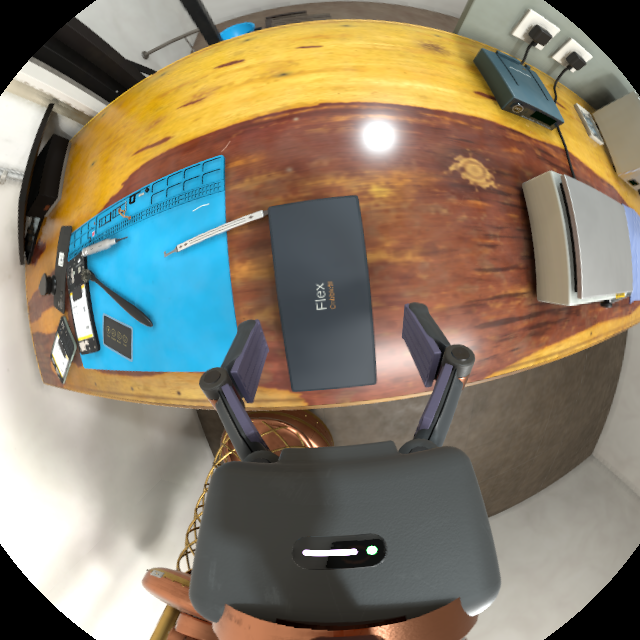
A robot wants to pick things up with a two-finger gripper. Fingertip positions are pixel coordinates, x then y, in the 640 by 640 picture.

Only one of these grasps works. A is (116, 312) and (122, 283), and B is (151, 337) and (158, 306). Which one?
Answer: A

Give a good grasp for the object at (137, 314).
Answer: [[113, 305], [117, 284]]

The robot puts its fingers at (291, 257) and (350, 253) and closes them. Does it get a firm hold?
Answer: No

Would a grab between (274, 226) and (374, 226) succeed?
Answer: No

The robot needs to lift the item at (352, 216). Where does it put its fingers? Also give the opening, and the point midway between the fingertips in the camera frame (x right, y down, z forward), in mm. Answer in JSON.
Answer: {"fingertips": [[274, 300], [376, 289]], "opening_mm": 90, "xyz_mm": [5, -22, 202]}

